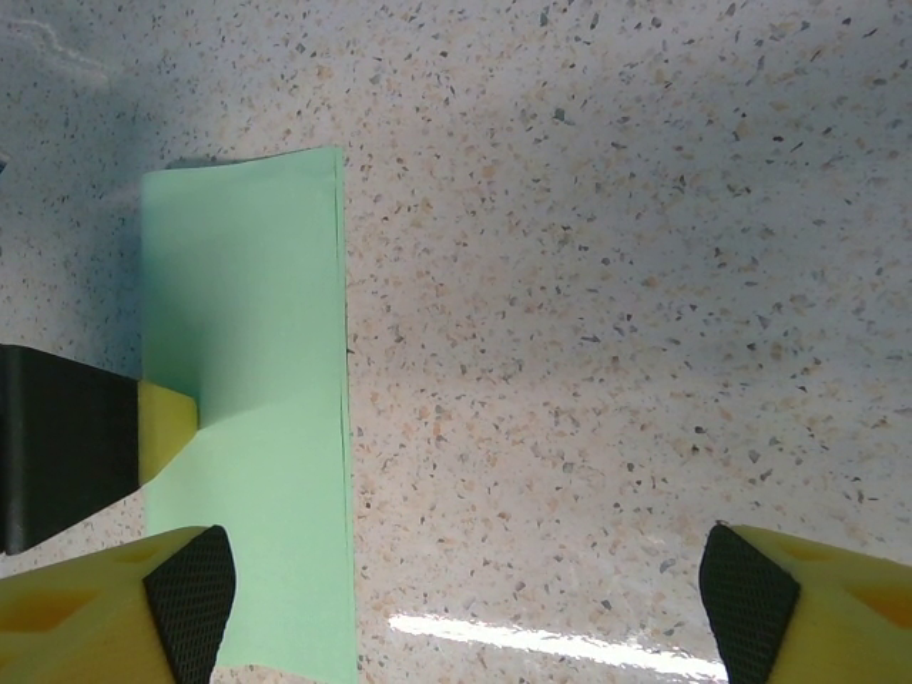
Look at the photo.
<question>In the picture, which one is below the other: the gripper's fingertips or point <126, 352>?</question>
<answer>The gripper's fingertips.</answer>
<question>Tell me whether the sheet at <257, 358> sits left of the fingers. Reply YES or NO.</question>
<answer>YES.</answer>
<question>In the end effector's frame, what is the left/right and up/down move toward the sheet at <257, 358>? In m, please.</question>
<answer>Left 0.081m, down 0.029m.</answer>
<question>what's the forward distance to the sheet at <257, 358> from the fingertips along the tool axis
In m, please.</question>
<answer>Roughly 0.127m.</answer>
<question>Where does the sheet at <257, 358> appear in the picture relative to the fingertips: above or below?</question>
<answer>Above.</answer>
